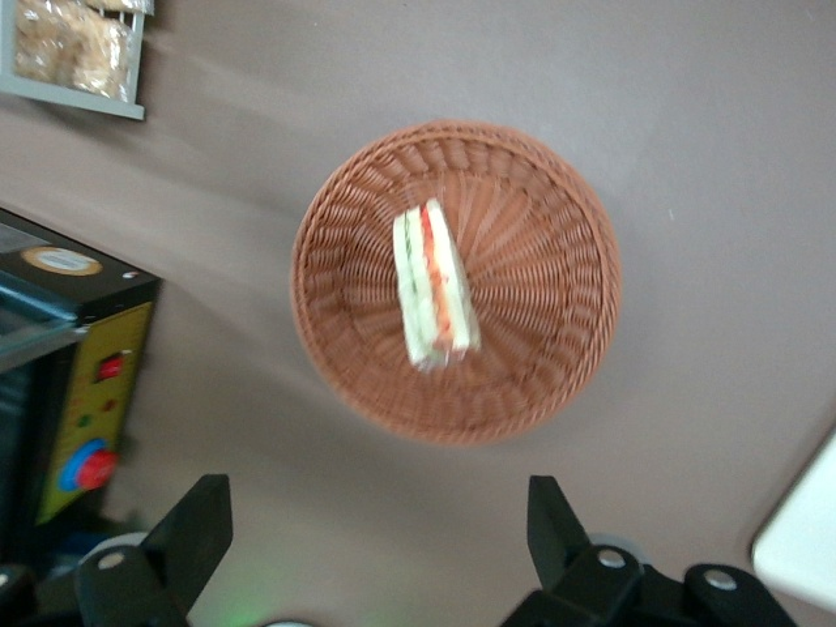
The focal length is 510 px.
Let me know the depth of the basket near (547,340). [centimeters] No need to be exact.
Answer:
49 cm.
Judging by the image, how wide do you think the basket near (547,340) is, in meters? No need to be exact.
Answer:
0.29 m.
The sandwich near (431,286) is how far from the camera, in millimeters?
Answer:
413 mm.
